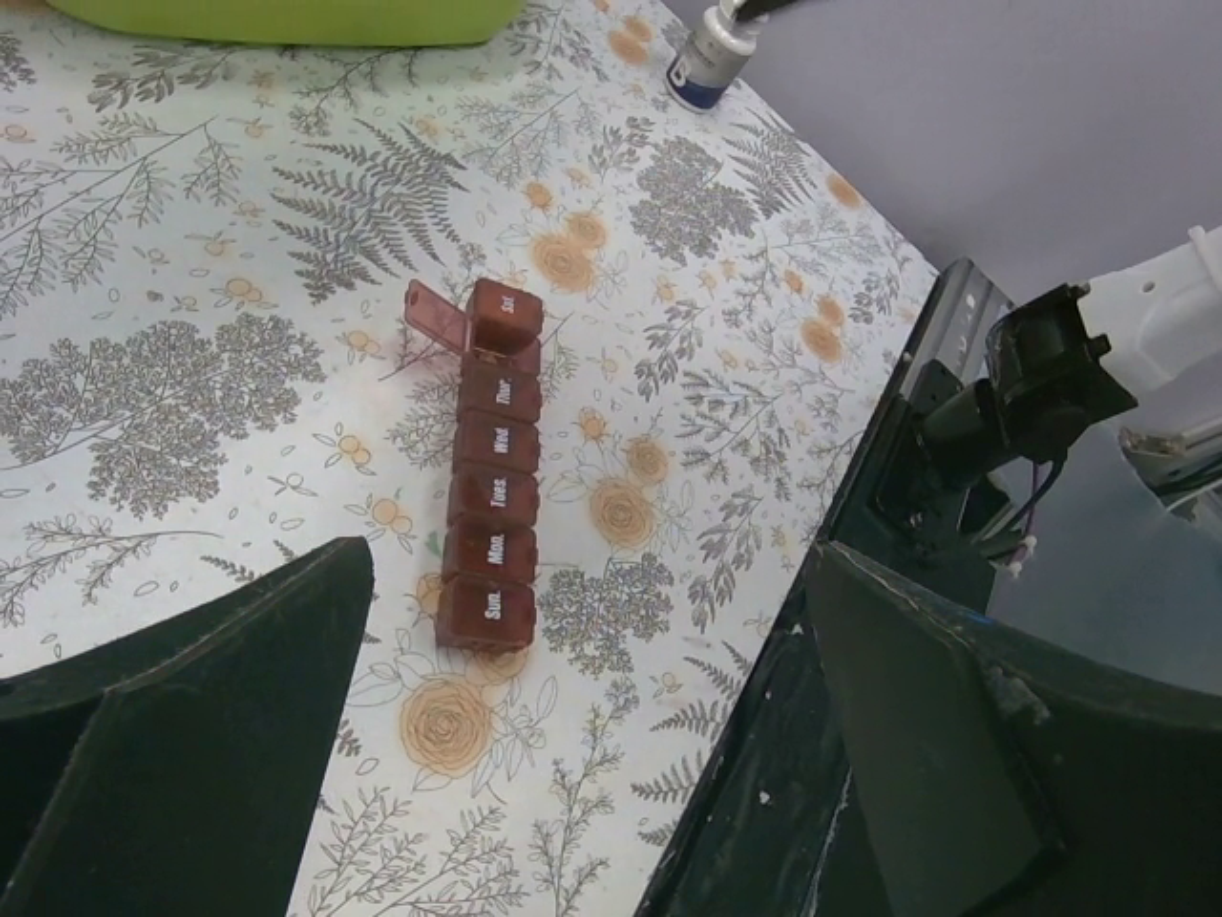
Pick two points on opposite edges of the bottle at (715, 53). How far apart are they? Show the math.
Physical size ≈ 4.8 cm
Edges: (690, 37), (740, 70)
Apparent size = √((740 - 690)² + (70 - 37)²) = 60 px
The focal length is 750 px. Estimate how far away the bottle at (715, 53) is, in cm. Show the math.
Distance = focal length · physical size / apparent size = 750 · 4.8 / 60 = 60.0 cm
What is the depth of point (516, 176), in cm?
49.0
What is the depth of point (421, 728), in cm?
30.8
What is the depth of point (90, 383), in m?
0.307
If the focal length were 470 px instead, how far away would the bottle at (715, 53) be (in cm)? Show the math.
Distance = focal length · physical size / apparent size = 470 · 4.8 / 60 = 37.6 cm
